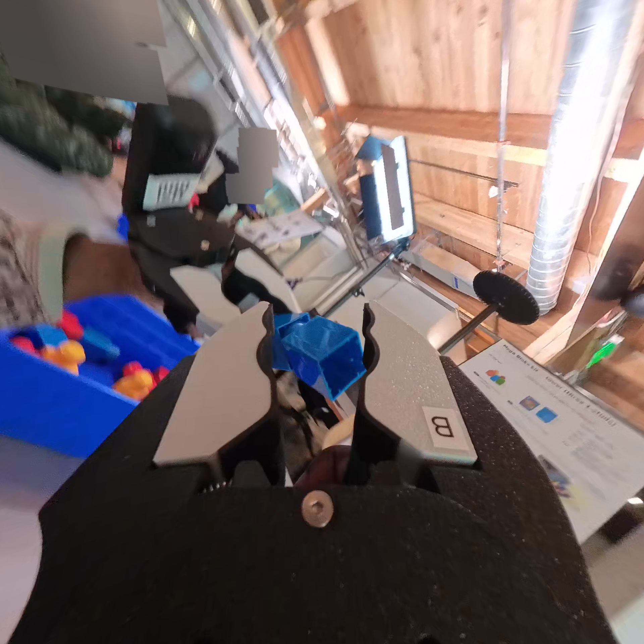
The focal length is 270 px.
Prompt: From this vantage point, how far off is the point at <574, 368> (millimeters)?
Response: Around 3215 millimeters.

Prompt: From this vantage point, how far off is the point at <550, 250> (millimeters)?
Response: Around 2059 millimeters.

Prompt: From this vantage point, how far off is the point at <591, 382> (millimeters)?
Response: Around 4074 millimeters.

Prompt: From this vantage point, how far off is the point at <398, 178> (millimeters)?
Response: Around 776 millimeters.

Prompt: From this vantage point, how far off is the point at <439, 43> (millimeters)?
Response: Around 2482 millimeters.

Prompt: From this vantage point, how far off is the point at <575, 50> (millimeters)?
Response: Around 1211 millimeters.

